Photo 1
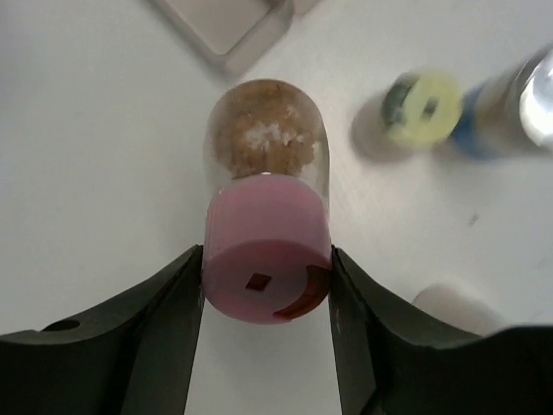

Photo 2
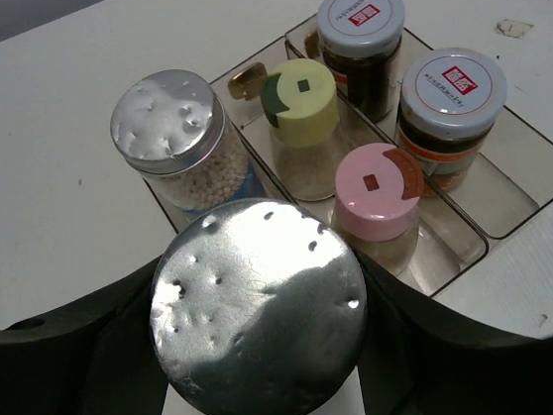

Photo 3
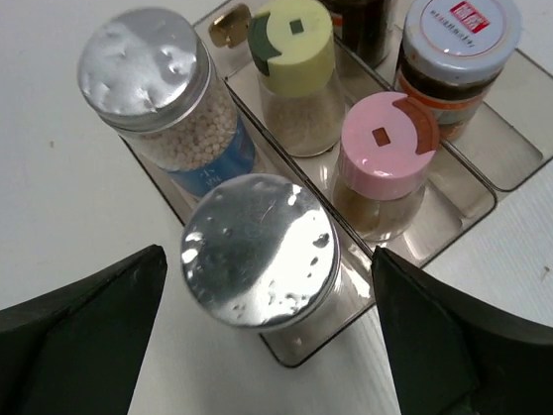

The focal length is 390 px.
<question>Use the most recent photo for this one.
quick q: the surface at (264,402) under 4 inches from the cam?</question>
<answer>nope</answer>
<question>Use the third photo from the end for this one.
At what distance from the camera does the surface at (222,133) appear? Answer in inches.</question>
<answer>Somewhere near 6.3 inches.</answer>
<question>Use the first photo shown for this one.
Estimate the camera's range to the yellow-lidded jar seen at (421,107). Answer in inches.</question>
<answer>About 9.4 inches.</answer>
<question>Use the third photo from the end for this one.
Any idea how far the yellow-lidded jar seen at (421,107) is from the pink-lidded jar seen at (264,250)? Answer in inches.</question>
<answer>Straight line: 6.6 inches.</answer>
